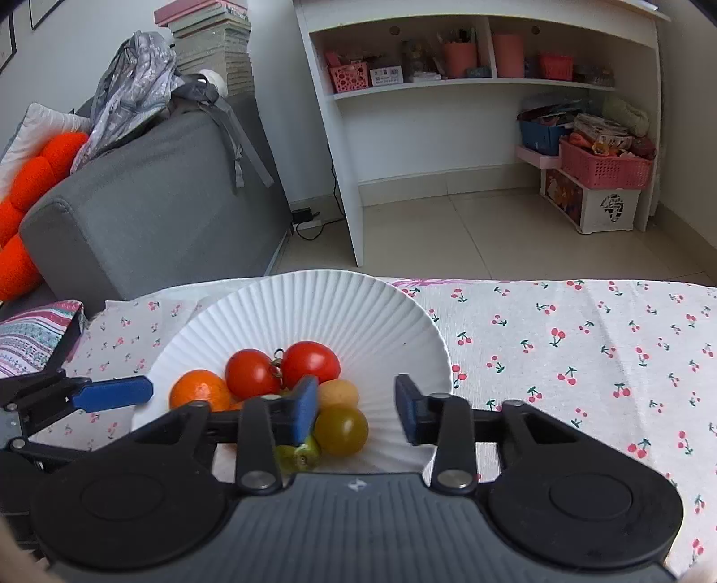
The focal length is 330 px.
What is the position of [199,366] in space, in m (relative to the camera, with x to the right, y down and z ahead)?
(-0.119, 0.047, 0.232)

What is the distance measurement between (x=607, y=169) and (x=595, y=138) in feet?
0.302

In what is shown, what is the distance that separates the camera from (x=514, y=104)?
93.1 centimetres

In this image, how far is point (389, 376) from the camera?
199mm

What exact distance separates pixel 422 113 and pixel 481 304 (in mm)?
995

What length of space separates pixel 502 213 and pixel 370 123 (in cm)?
54.3

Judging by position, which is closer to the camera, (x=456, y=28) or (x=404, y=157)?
(x=456, y=28)

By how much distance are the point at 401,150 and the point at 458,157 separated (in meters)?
0.215

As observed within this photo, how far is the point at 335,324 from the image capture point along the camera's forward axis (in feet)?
0.794

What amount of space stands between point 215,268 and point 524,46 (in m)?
1.151

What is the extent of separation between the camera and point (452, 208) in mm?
1089

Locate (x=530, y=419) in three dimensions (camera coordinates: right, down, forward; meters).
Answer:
(0.049, 0.032, 0.080)

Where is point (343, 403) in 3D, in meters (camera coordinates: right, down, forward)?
(-0.007, 0.055, 0.180)

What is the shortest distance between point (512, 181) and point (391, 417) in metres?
1.229

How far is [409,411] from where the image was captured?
0.103 meters

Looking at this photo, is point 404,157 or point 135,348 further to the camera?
point 404,157

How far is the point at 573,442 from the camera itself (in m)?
0.063

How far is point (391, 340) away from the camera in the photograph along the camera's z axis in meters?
0.213

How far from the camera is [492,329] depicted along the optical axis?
9.36 inches

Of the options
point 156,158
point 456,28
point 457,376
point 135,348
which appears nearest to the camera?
point 457,376

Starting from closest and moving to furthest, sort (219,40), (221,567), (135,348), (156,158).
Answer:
(221,567), (135,348), (156,158), (219,40)

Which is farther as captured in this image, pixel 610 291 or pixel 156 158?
pixel 156 158

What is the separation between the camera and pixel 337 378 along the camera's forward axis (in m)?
0.210
